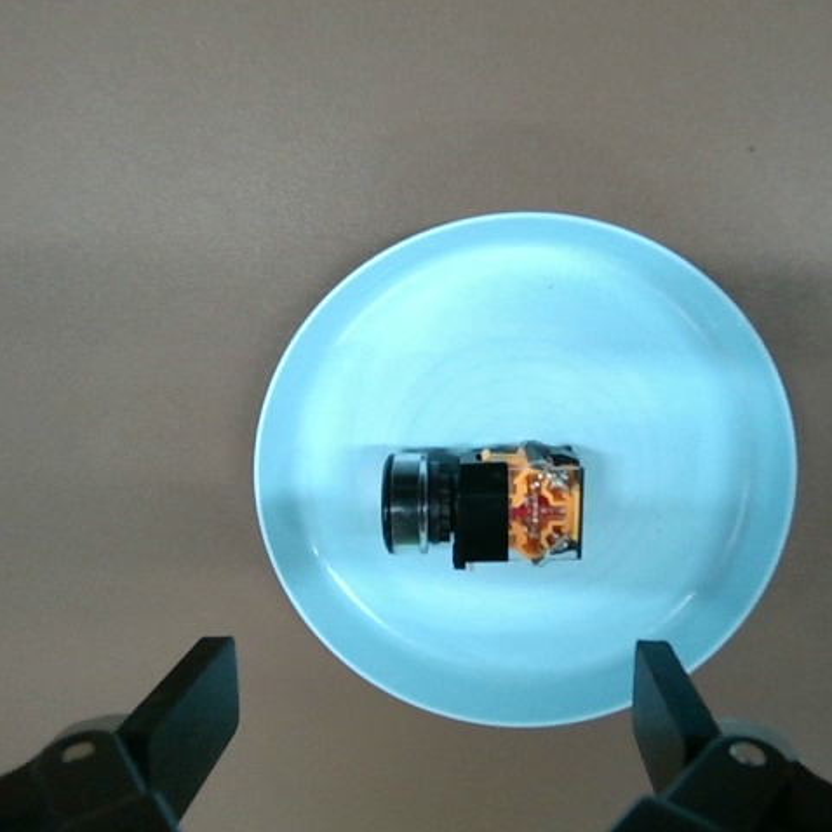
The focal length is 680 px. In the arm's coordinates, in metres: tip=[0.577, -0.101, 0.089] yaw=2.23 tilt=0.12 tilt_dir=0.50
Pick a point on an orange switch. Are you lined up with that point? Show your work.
Orange switch: at (486, 507)
Where the gripper would land: (450, 567)
Offset right in the picture: about 0.012 m
Offset up in the picture: about 0.021 m
Picture right, in the arm's axes = (cos(yaw), sin(yaw)) = (cos(2.23), sin(2.23)) = (-0.612, 0.790)
Picture up, in the arm's axes = (-sin(yaw), cos(yaw)) = (-0.790, -0.612)
Move = offset right * picture right + offset up * picture up = 0.012 * (-0.612, 0.790) + 0.021 * (-0.790, -0.612) = (-0.024, -0.003) m
New position = tip + move = (0.577, -0.101) + (-0.024, -0.003) = (0.553, -0.104) m
Length of the move = sqrt((-0.024)^2 + (-0.003)^2) = 0.024 m
Lined up (within 0.02 m)? 0.024 >= 0.02, so no
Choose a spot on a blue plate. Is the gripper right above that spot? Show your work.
Blue plate: at (681, 347)
Where the gripper would land: (450, 567)
Offset right in the picture: about 0.079 m
Offset up in the picture: about 0.071 m
Picture right, in the arm's axes = (cos(yaw), sin(yaw)) = (cos(2.23), sin(2.23)) = (-0.612, 0.790)
Picture up, in the arm's axes = (-sin(yaw), cos(yaw)) = (-0.790, -0.612)
Move = offset right * picture right + offset up * picture up = 0.079 * (-0.612, 0.790) + 0.071 * (-0.790, -0.612) = (-0.104, 0.019) m
New position = tip + move = (0.577, -0.101) + (-0.104, 0.019) = (0.473, -0.082) m
Length of the move = sqrt((-0.104)^2 + 0.019^2) = 0.106 m
Lined up (within 0.02 m)? 0.106 >= 0.02, so no
